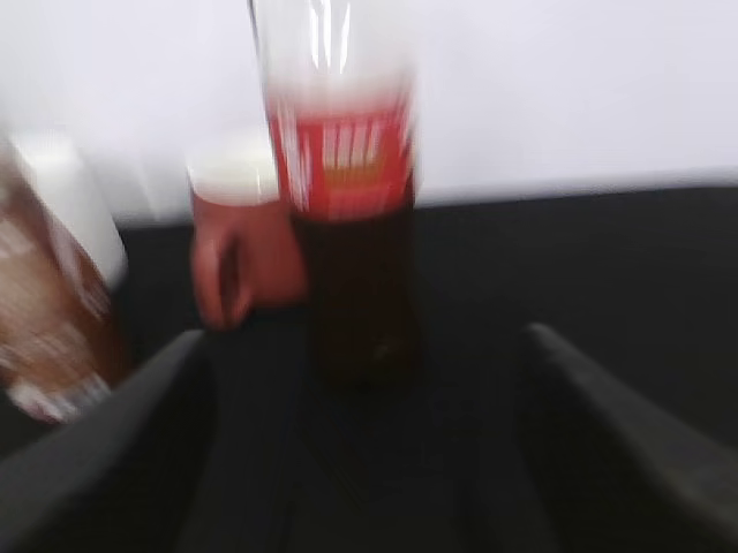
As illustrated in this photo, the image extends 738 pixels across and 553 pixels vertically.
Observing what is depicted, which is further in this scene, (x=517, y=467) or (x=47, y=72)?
(x=47, y=72)

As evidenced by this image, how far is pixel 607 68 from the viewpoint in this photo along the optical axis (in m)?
0.446

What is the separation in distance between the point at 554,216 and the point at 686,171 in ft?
0.430

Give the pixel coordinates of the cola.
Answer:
[346,230]

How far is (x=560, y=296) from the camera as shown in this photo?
0.364 metres

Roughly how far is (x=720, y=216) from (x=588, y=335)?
0.171m

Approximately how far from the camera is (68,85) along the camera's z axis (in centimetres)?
43.7

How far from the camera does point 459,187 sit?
1.639ft

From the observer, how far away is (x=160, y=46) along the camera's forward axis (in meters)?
0.420

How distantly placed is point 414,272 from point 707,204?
231mm

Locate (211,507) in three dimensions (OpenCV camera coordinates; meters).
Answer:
(-0.075, 0.118, 0.268)

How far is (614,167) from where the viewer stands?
19.13 inches

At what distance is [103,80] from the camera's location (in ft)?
1.427

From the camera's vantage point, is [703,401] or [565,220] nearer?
[703,401]

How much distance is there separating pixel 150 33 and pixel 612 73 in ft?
1.155

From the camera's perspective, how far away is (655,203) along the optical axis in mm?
442

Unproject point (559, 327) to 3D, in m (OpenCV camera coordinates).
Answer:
(0.113, 0.044, 0.342)

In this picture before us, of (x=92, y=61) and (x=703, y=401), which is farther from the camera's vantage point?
(x=92, y=61)
